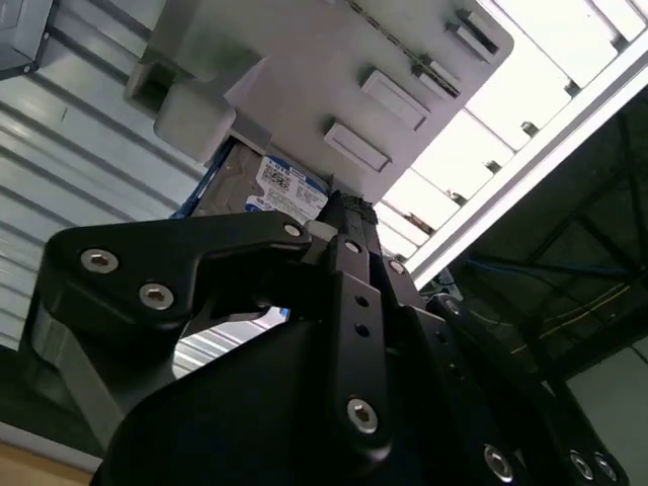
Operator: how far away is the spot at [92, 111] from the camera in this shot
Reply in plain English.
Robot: Looking through the camera, the spot at [92, 111] is about 32.4 centimeters away.
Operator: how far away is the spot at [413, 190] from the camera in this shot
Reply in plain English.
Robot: Looking through the camera, the spot at [413, 190] is about 35.7 centimeters away.
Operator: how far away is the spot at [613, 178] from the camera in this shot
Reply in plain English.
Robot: Looking through the camera, the spot at [613, 178] is about 117.7 centimeters away.
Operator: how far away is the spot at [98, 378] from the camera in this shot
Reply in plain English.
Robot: Looking through the camera, the spot at [98, 378] is about 6.3 centimeters away.
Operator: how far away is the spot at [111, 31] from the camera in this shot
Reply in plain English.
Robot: Looking through the camera, the spot at [111, 31] is about 29.2 centimeters away.
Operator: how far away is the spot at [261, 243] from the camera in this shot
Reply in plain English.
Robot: Looking through the camera, the spot at [261, 243] is about 10.0 centimeters away.
